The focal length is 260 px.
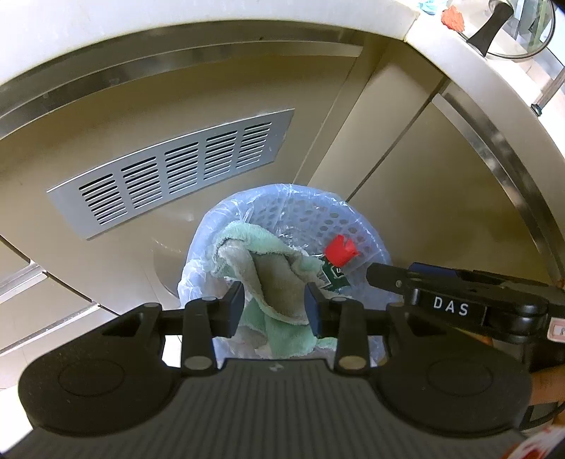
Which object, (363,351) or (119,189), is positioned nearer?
(363,351)

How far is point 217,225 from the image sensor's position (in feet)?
0.904

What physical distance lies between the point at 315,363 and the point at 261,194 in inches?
10.20

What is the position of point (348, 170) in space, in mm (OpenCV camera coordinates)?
(101, -76, 358)

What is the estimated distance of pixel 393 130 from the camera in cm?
27.1

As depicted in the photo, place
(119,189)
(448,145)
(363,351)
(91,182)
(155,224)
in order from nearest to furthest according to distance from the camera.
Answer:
(363,351) < (91,182) < (119,189) < (448,145) < (155,224)

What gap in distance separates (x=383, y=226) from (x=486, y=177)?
0.542 feet

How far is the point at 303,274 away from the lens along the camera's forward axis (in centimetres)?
27.1

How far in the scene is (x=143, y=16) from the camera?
0.244 feet

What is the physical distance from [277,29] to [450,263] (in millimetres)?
305

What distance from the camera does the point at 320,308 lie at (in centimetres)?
10.4

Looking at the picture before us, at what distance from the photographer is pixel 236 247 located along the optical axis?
259 mm

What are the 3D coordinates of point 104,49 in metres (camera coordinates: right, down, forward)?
(-0.078, -0.079, 0.080)

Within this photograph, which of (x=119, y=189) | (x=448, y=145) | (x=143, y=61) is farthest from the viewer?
(x=448, y=145)

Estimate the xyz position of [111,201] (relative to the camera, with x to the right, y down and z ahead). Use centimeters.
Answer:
(-14.0, -1.9, 19.2)

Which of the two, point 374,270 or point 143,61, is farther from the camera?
point 374,270

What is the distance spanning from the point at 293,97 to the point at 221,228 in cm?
15.2

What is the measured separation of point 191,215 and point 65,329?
30.3 cm

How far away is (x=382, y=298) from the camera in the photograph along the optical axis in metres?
0.293

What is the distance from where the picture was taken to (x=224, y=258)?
0.817ft

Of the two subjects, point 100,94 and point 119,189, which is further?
point 119,189

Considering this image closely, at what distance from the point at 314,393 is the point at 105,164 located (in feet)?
0.615

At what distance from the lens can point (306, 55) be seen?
18.0 centimetres
